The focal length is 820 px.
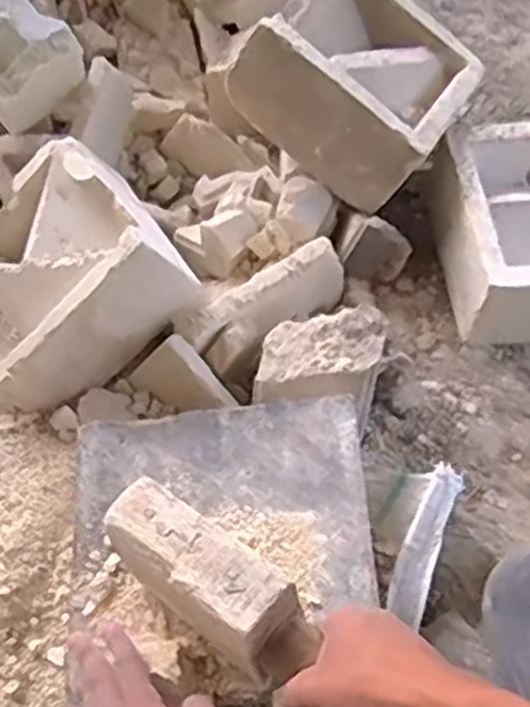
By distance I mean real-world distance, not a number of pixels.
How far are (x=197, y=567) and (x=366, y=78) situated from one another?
1.643 ft

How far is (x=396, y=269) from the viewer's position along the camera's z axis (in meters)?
0.856

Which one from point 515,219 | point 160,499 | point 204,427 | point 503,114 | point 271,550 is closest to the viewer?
point 160,499

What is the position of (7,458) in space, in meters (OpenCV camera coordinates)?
(-0.235, 0.095, 0.734)

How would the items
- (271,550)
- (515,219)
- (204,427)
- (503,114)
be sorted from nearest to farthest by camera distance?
(271,550) < (204,427) < (515,219) < (503,114)

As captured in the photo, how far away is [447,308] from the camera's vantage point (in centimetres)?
85.8

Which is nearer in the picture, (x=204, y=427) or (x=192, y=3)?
(x=204, y=427)

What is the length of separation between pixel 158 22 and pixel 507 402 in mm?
622

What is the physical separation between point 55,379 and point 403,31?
0.513m

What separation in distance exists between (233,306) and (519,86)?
47.8 centimetres

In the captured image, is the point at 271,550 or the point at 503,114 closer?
the point at 271,550

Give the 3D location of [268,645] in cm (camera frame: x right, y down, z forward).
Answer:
(0.2, 18.8, 51.7)

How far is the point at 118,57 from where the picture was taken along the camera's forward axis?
1037mm

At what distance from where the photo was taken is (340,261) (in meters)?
0.827

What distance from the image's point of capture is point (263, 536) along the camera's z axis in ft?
2.124

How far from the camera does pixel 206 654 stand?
591 mm

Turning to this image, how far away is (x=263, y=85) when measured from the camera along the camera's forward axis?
81.3cm

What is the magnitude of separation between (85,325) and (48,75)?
265 millimetres

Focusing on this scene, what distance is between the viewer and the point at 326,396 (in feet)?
2.350

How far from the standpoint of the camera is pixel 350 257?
0.847 metres

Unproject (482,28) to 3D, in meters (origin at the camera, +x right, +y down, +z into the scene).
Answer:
(0.268, -0.400, 1.069)

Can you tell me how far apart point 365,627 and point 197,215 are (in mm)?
530

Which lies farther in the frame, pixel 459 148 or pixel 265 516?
pixel 459 148
